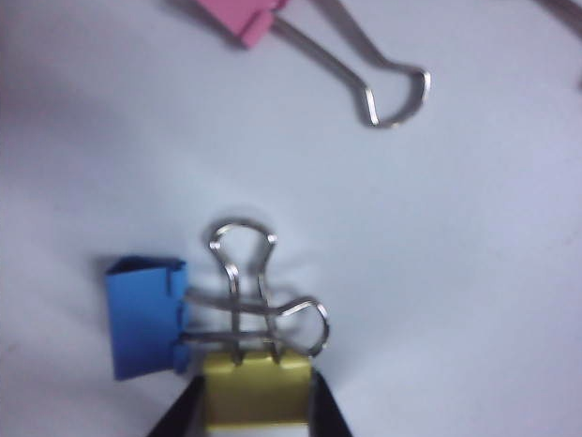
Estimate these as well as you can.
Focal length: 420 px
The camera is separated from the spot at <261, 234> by 10 centimetres.
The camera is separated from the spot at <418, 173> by 9 centimetres.
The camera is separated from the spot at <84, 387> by 11 centimetres.
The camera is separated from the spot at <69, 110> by 9 centimetres.
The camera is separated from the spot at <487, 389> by 10 centimetres.
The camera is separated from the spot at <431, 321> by 10 centimetres.
